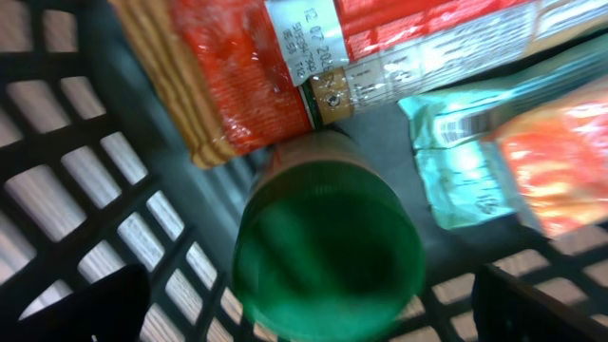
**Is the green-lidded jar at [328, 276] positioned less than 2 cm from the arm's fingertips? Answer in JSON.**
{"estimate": true}

